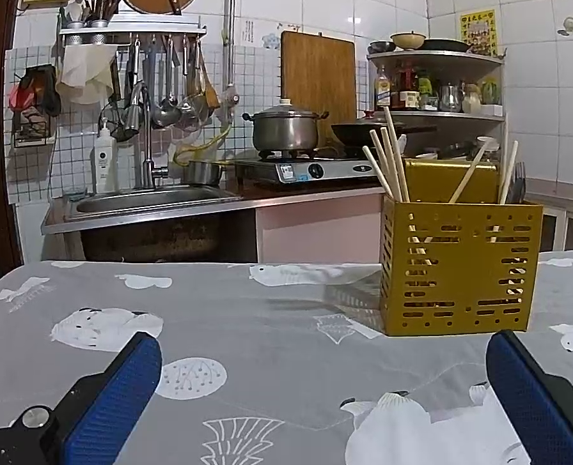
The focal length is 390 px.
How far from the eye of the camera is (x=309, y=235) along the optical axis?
134.5 cm

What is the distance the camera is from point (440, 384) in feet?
0.914

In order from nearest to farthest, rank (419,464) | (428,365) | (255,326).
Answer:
(419,464), (428,365), (255,326)

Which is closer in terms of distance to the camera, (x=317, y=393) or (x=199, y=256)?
(x=317, y=393)

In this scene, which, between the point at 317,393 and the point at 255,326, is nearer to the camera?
the point at 317,393

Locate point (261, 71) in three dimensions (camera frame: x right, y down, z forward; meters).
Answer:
(-0.122, -0.731, 1.701)

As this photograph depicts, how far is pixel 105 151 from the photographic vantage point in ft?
4.505

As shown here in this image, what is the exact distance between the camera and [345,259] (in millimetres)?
1466

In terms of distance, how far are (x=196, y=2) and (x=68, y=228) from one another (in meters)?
1.149

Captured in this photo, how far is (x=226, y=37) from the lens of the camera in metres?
1.577

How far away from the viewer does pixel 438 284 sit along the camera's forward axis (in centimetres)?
35.0

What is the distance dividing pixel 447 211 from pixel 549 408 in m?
0.288

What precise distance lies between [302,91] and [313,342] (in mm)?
1647

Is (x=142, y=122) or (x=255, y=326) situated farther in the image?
(x=142, y=122)

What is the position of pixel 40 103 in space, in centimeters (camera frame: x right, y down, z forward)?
(-90.9, -46.1, 118.7)

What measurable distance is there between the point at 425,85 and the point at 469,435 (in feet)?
6.842

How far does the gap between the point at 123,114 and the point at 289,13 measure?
36.85 inches

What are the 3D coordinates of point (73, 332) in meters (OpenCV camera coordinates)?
(-0.219, 0.102, 0.355)

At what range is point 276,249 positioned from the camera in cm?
127.2

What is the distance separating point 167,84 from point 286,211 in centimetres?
74.4

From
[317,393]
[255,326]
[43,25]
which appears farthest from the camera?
[43,25]

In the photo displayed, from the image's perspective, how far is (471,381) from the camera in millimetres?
276

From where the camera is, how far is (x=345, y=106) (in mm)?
1949
